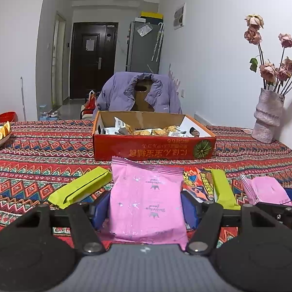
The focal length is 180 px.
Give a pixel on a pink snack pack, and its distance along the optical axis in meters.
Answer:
(146, 202), 0.134 meters

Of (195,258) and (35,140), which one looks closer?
(195,258)

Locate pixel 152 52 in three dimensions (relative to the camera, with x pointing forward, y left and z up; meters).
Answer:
(2.785, -0.115, 1.603)

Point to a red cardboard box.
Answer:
(154, 148)

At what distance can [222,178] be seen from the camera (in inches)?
14.77

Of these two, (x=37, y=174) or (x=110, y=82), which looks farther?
(x=110, y=82)

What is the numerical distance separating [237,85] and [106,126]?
928 millimetres

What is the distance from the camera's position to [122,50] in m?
4.166

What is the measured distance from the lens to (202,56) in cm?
148.5

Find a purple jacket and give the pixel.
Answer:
[121,93]

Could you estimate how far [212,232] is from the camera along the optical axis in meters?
0.068

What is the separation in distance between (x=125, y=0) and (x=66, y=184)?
4.656 metres

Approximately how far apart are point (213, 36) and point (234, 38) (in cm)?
32.5

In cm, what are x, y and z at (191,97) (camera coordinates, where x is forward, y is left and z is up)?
(175.1, -46.6, 48.8)

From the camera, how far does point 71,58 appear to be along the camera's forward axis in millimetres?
4006

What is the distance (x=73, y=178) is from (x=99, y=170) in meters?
0.062

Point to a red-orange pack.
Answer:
(196,180)

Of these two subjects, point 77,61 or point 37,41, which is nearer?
point 37,41

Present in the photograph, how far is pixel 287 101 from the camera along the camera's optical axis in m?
0.652

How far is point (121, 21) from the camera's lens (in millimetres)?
3785

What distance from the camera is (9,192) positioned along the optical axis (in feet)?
0.917
